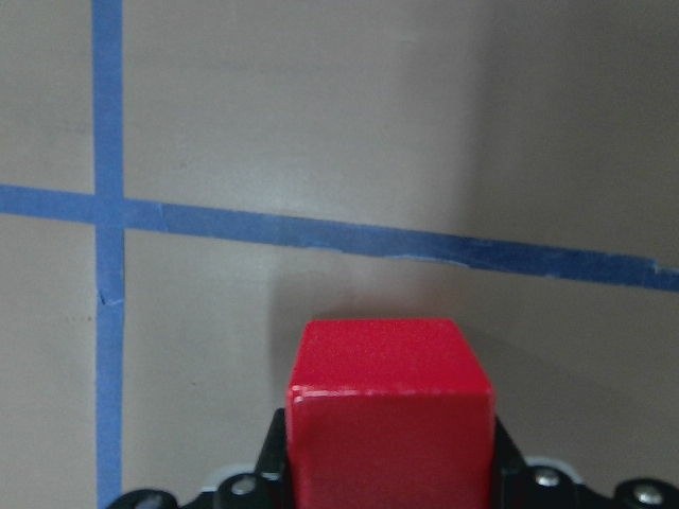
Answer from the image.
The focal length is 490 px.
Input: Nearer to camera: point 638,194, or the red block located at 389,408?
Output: the red block located at 389,408
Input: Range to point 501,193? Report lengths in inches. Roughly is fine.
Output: approximately 6in
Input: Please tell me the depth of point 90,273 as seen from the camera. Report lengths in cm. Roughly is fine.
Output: approximately 17cm
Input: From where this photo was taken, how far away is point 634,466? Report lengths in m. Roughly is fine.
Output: approximately 0.17m
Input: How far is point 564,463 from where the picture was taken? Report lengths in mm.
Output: approximately 171mm
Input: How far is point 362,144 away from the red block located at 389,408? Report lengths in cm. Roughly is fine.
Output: approximately 8cm
